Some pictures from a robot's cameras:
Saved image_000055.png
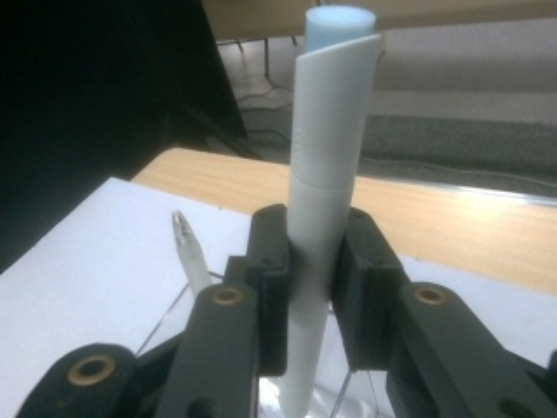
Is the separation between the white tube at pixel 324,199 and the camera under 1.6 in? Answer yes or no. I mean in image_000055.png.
no
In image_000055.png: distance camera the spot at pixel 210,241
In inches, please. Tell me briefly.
Close to 14.1 in.
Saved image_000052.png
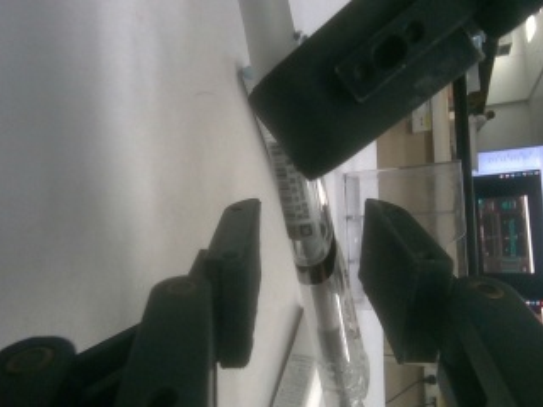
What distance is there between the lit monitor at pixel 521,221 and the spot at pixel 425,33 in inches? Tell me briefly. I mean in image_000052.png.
About 70.6 in, straight-line.
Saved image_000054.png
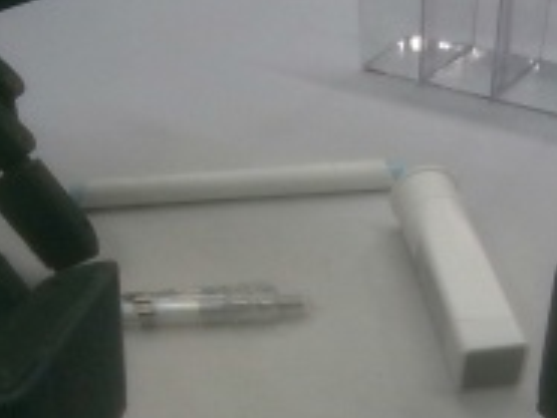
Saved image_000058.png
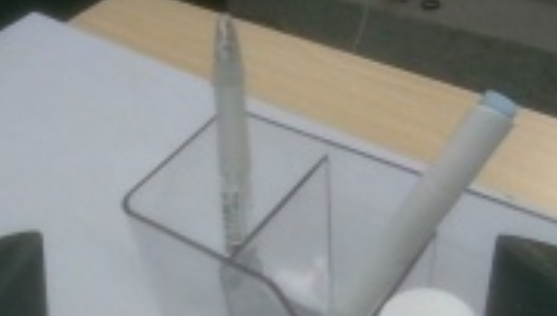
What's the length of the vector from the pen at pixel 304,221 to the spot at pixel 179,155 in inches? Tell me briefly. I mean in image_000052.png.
About 2.9 in, straight-line.
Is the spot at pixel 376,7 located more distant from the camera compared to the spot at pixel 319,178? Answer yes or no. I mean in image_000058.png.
yes
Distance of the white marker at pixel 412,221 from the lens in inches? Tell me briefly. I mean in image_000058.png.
About 8.3 in from the camera.
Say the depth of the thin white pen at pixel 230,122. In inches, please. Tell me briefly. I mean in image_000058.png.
That's 9.4 in.
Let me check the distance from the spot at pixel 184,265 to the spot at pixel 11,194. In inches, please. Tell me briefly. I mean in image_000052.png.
I'd say 2.6 in.
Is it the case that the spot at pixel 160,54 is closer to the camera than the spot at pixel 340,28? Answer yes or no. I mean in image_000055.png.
no
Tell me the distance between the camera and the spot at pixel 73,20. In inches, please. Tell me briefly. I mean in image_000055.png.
Roughly 41.4 in from the viewpoint.
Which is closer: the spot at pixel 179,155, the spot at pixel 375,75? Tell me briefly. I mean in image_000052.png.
the spot at pixel 375,75
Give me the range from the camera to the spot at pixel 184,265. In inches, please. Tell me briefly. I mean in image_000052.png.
Around 5.6 in.
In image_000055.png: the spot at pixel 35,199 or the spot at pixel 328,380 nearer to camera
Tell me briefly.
The spot at pixel 328,380 is closer to the camera.
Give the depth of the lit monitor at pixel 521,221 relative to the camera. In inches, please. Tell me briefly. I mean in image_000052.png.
About 60.1 in from the camera.
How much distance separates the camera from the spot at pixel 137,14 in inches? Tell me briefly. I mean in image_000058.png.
Its depth is about 22.4 in.
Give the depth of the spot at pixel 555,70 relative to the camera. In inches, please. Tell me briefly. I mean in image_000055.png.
I'd estimate 60.3 in.
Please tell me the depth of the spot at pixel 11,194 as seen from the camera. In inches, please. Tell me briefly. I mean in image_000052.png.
Maybe 3.5 in.
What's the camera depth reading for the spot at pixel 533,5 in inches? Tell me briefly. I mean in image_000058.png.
Somewhere near 70.3 in.
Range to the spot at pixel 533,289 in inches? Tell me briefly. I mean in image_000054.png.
Its depth is about 9.0 in.
